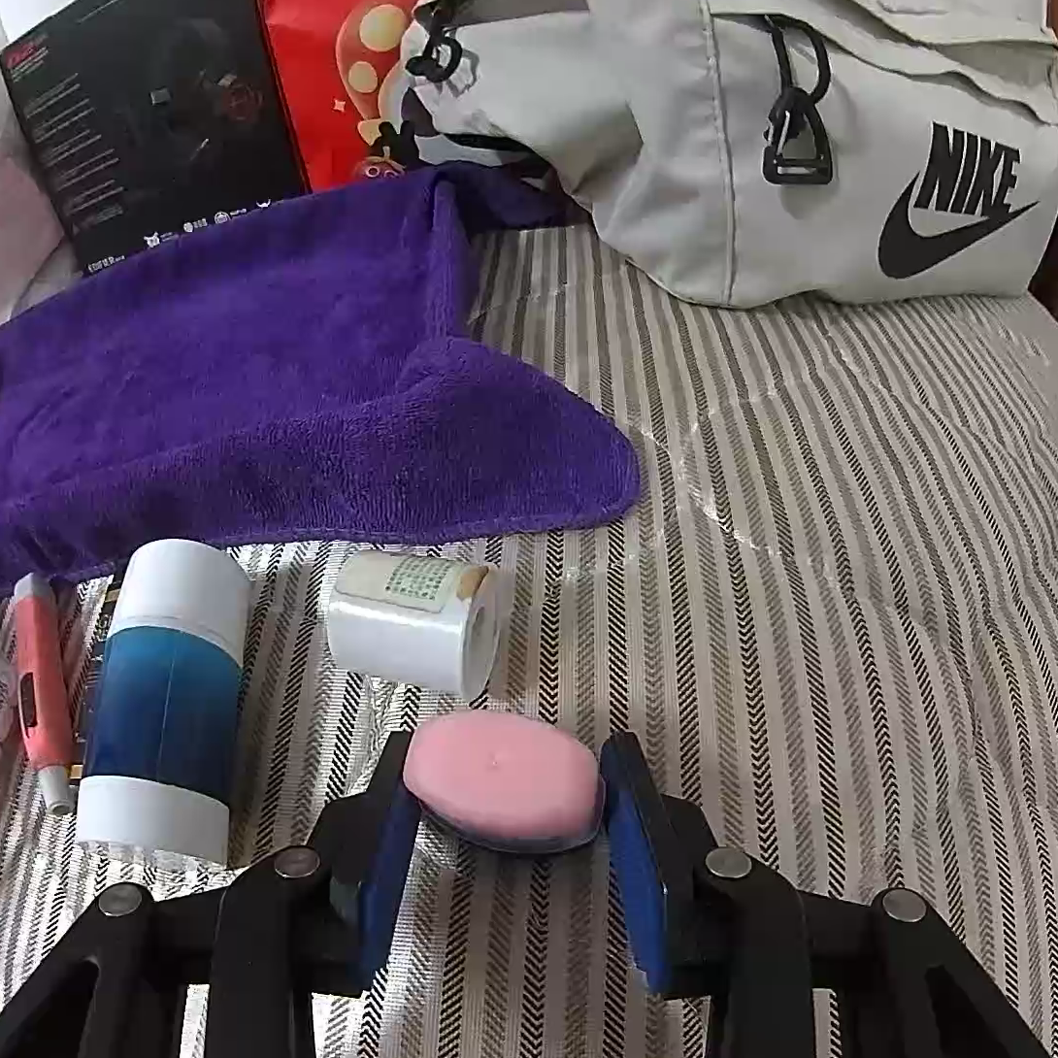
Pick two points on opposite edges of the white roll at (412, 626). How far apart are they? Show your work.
Actual size ≈ 2.7 cm
Edge pixels: (400, 682), (427, 557)
Size in the image = √((427 − 400)² + (682 − 557)²) = 128 px
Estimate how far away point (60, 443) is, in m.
0.213
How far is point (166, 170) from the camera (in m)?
0.271
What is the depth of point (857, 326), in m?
0.207
